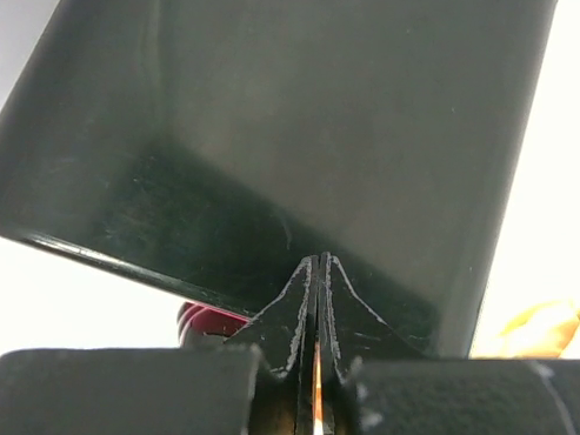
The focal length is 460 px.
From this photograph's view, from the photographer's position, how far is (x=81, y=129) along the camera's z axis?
0.462 feet

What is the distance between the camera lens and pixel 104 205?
13.9cm

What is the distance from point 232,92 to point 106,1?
4.8cm

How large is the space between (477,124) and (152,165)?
122mm

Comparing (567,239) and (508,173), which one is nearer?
(508,173)

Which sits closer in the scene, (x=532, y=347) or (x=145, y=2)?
(x=145, y=2)

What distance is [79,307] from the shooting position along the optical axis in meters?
0.306

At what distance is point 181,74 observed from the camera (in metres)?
0.150

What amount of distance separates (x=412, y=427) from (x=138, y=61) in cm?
14.4

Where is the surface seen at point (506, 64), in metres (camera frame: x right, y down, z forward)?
(0.088, -0.063, 0.181)

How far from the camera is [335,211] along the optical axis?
15.8 cm

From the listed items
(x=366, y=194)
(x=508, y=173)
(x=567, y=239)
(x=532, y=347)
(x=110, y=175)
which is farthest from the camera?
(x=567, y=239)

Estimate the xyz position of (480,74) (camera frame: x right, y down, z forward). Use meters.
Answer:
(0.076, -0.057, 0.177)

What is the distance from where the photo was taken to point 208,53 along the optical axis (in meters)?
0.153

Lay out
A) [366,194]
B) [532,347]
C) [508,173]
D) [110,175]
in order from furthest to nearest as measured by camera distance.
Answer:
[532,347], [508,173], [366,194], [110,175]

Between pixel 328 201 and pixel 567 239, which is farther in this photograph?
pixel 567 239

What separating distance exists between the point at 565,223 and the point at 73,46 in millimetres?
388

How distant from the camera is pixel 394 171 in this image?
16.5 cm

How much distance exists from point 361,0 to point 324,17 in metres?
0.017

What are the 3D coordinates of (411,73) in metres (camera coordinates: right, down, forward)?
(0.046, -0.054, 0.170)

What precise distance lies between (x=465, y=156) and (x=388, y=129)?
0.112 feet

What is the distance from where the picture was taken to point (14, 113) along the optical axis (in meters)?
0.140

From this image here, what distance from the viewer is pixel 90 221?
0.137 meters
